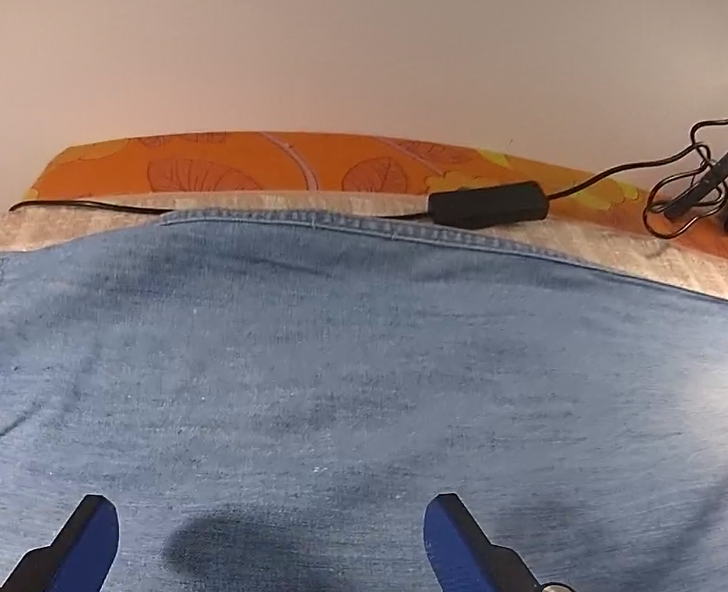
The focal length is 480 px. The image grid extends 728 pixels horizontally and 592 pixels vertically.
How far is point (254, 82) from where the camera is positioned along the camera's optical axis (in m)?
0.302

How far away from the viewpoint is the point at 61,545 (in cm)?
6.9

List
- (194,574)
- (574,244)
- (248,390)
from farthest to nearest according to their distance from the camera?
1. (574,244)
2. (248,390)
3. (194,574)

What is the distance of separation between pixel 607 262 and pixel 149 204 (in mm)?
255

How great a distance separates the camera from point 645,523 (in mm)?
140

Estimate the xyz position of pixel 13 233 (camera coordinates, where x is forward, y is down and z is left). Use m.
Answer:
(0.210, -0.042, 0.187)

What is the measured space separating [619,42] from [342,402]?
331 millimetres

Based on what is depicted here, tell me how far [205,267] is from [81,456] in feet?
0.311

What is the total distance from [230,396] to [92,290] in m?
0.082

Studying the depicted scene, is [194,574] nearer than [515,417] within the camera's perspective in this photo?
Yes

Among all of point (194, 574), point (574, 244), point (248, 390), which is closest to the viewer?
point (194, 574)

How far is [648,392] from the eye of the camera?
0.186 m

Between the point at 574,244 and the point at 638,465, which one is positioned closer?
the point at 638,465

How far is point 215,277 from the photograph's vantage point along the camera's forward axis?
0.191 metres

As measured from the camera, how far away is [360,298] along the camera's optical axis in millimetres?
195

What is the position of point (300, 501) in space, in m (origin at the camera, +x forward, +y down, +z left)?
(0.132, 0.061, 0.018)

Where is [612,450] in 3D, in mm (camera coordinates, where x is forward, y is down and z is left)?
(161, 54, -99)

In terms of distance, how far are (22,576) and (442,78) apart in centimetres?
35.0

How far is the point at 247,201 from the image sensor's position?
24.6cm

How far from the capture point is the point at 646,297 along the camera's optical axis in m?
0.235

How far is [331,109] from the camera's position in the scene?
32.4 cm

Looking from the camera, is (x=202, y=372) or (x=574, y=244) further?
(x=574, y=244)

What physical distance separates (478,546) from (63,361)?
0.508 ft
